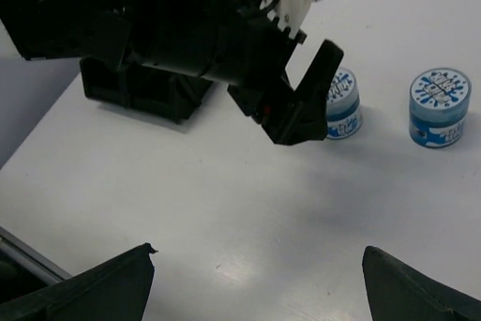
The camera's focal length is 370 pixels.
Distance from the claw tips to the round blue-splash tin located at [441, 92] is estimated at 35.0cm.
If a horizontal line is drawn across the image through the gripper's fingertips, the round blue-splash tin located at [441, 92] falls above it.
